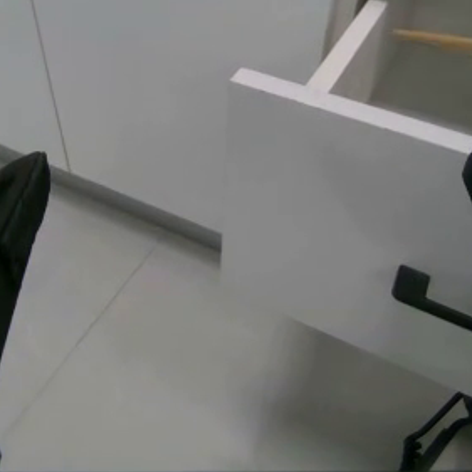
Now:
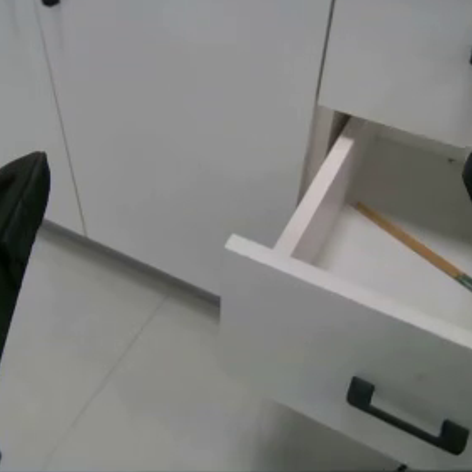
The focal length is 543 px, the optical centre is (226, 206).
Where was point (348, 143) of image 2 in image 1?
[381, 3]
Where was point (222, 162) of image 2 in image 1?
[225, 51]
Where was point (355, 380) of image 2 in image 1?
[403, 270]
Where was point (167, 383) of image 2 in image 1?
[162, 334]
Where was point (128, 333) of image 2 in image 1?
[118, 279]
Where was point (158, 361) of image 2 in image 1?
[152, 310]
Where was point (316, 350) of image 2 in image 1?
[352, 223]
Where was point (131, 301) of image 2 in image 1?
[122, 246]
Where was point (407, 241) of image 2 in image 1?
hidden
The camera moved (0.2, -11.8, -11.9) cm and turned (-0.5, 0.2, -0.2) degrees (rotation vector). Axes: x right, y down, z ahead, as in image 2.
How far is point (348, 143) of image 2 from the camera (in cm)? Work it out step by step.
In image 1: (381, 3)
Lens distortion: small
With the camera's turn undone = (381, 3) rotated by (0.5, -0.2, 0.2) degrees = (380, -2)
Disparity in y = -2 - 143 = -145 px
Pixels from centre = -2 - 206 = -208 px
Depth = (focal length · move down - pixels from centre · move ahead) / disparity = (543 · (-11.8) - (-208) · (-11.9)) / (-145) = (-6407.4 - 2475.2) / (-145) = -8882.6 / (-145) = 61.3 cm
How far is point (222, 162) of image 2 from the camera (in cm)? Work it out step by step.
In image 1: (225, 51)
Lens distortion: small
With the camera's turn undone = (225, 51) rotated by (0.5, -0.2, 0.2) degrees = (224, 46)
Disparity in y = 46 - 162 = -116 px
Pixels from centre = 46 - 206 = -160 px
Depth = (focal length · move down - pixels from centre · move ahead) / disparity = (543 · (-11.8) - (-160) · (-11.9)) / (-116) = (-6407.4 - 1904) / (-116) = -8311.4 / (-116) = 71.6 cm
